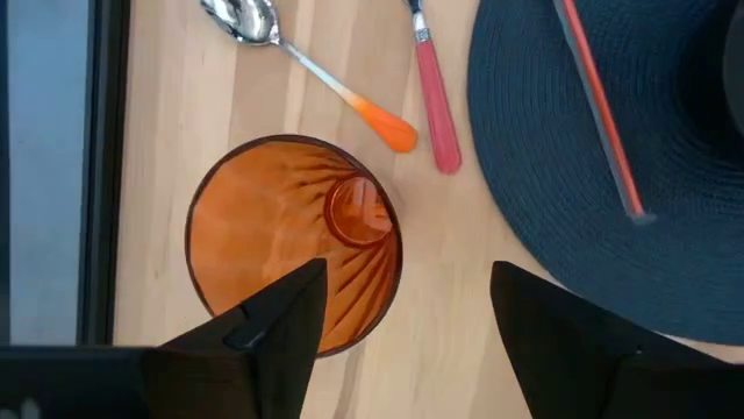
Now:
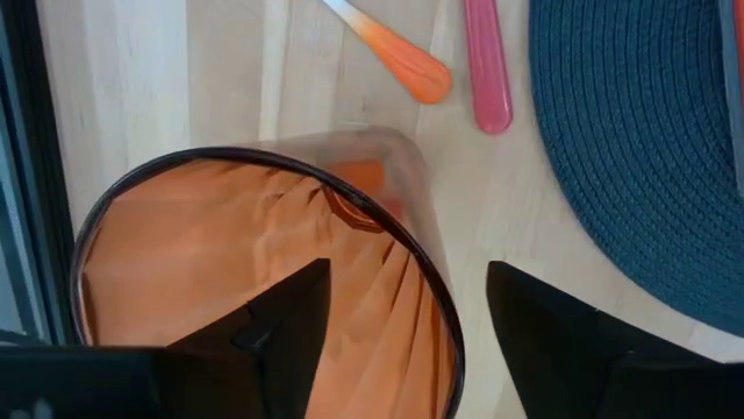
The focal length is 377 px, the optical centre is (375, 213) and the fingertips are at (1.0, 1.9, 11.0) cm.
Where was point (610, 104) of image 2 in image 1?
[528, 151]
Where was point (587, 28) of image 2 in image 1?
[506, 102]
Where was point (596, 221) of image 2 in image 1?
[531, 239]
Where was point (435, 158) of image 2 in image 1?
[408, 194]
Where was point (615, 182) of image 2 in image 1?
[540, 208]
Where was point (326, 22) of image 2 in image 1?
[330, 100]
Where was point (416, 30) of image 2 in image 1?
[392, 104]
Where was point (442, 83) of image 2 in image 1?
[411, 138]
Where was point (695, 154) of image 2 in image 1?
[591, 185]
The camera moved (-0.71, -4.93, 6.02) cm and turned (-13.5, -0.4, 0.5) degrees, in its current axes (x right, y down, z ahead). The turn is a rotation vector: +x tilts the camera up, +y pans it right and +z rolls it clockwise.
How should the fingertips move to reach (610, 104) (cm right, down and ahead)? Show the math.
Same point in image 1: (528, 151)
Lens distortion: small
With the camera's turn undone = (528, 151) rotated by (13.5, 0.4, -0.5) degrees = (541, 52)
Disparity in x = 541 - 610 = -69 px
Pixels from centre = 541 - 375 = 166 px
Depth = (focal length * move right - pixels from centre * move ahead) / disparity = (377 * (-0.71) - 166 * 6.02) / (-69) = (-267.67 - 999.32) / (-69) = -1266.99 / (-69) = 18.4 cm
Right of the camera: about 11.6 cm
Down from the camera: about -5.4 cm
Offset = (right, down, depth) - fingertips = (11.6, -5.4, 18.4) - (1.0, 1.9, 11.0) = (10.6, -7.3, 7.4) cm
Between the fingers? no
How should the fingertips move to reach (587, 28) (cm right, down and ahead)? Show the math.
Same point in image 1: (506, 102)
Lens distortion: small
With the camera's turn undone = (506, 102) rotated by (13.5, 0.4, -0.5) degrees = (522, -6)
Disparity in x = 522 - 587 = -65 px
Pixels from centre = 522 - 375 = 147 px
Depth = (focal length * move right - pixels from centre * move ahead) / disparity = (377 * (-0.71) - 147 * 6.02) / (-65) = (-267.67 - 884.94) / (-65) = -1152.61 / (-65) = 17.7 cm
Right of the camera: about 10.1 cm
Down from the camera: about -8.8 cm
Offset = (right, down, depth) - fingertips = (10.1, -8.8, 17.7) - (1.0, 1.9, 11.0) = (9.1, -10.7, 6.7) cm
Between the fingers? no
